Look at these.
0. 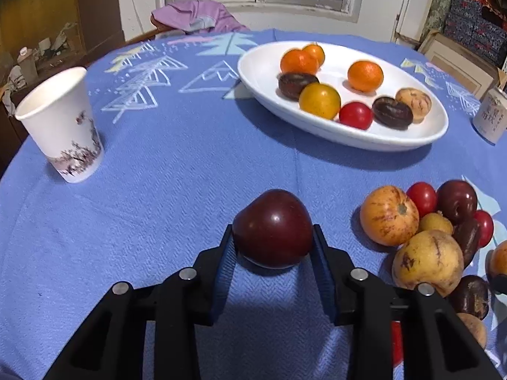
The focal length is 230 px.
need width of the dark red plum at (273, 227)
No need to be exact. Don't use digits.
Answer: Four centimetres.
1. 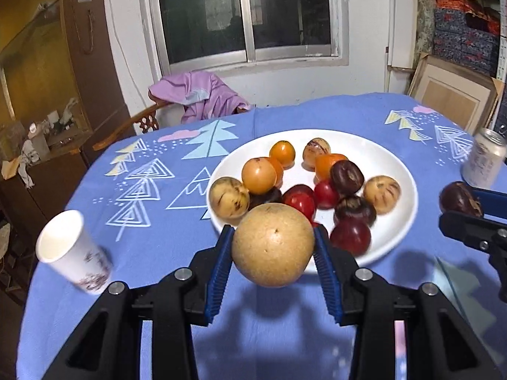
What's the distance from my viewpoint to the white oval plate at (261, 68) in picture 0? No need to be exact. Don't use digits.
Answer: Twenty-six centimetres.
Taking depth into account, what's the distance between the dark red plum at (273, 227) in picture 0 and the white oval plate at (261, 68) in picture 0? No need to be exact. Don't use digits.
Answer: Twenty-three centimetres.
